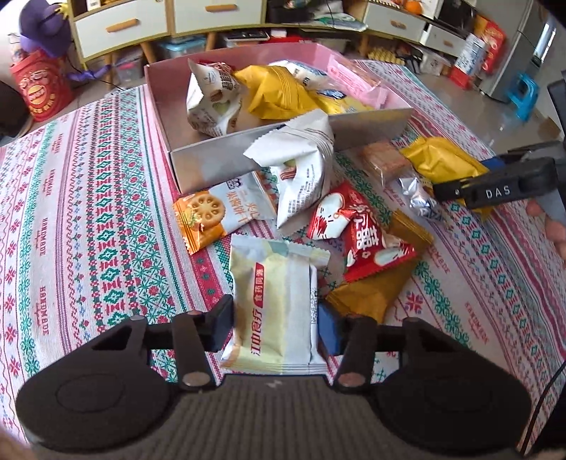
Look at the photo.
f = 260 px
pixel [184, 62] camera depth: 0.259 metres
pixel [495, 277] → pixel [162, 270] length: 0.291 metres
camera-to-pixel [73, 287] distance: 0.153 metres
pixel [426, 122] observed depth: 0.307 metres
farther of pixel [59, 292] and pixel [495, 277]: pixel [495, 277]
